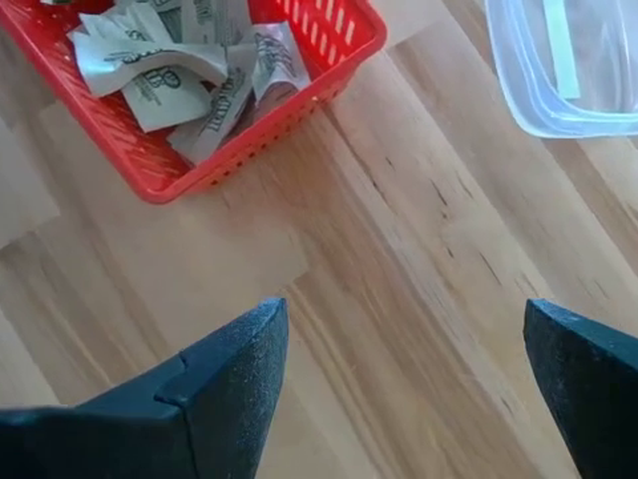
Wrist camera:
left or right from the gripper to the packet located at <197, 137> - Left.
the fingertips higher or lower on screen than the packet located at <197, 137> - Lower.
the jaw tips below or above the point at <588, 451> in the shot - Above.
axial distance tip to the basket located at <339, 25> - 11.4cm.
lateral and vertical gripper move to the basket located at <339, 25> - Left: 2.4cm and up: 7.8cm.
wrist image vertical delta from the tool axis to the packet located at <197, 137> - Up: 3.0cm.
